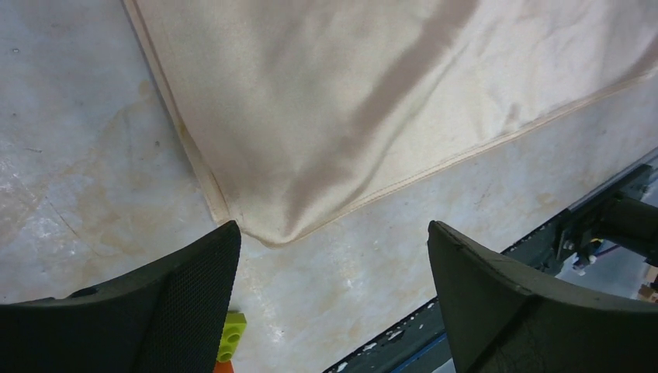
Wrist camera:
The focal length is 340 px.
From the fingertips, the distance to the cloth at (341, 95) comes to 8.6 cm.
